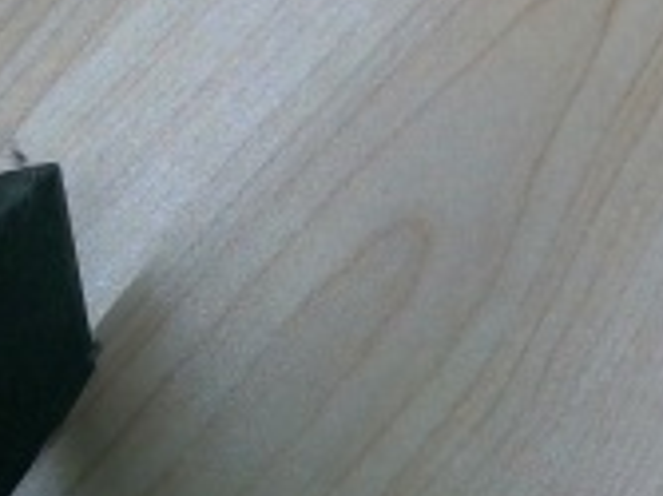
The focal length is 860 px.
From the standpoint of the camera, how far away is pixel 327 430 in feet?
0.31

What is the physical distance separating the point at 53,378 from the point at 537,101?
6.3 cm

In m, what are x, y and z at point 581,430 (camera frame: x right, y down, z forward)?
(0.027, 0.020, 0.090)

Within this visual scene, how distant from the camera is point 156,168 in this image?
0.350ft

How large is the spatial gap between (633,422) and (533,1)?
2.17 inches

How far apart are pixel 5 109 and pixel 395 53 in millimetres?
49

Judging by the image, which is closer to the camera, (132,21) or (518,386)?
(518,386)

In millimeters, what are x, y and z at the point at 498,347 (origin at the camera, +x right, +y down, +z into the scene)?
(19, 11, 94)

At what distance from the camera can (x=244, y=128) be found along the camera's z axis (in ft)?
0.35

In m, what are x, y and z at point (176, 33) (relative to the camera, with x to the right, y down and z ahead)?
(-0.019, -0.028, 0.113)

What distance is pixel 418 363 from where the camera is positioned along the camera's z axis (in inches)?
3.73

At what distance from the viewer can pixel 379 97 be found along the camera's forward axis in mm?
107

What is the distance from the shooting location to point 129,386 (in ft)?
0.32

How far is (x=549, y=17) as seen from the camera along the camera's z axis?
0.11 meters

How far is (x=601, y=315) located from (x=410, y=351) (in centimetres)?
2.2

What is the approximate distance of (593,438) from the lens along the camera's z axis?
0.09 meters

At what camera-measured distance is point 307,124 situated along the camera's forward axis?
4.20 inches

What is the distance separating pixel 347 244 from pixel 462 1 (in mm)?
37

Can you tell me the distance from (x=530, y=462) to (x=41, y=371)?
1.92 inches
